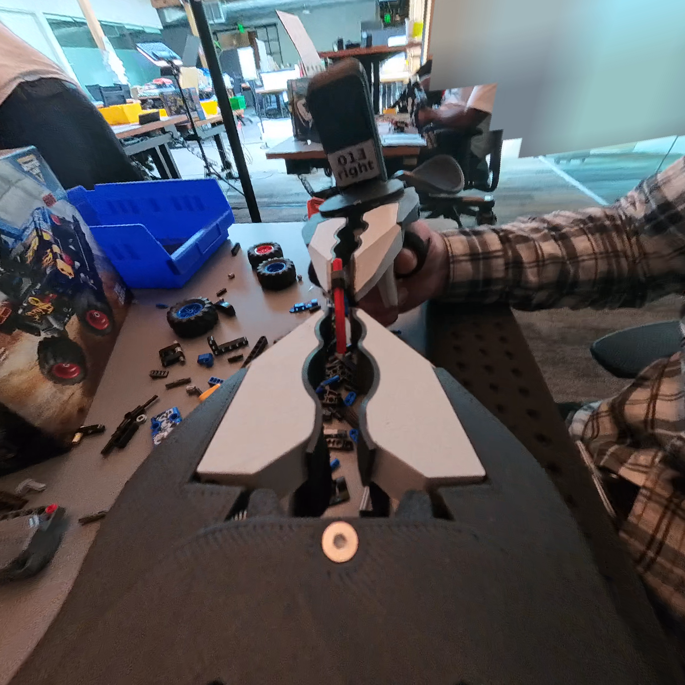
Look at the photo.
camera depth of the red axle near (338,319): 13.9 centimeters
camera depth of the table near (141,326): 37.8 centimeters
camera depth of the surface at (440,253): 27.9 centimeters
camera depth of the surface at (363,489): 21.2 centimeters
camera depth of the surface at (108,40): 455.5 centimeters
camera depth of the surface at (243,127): 469.7 centimeters
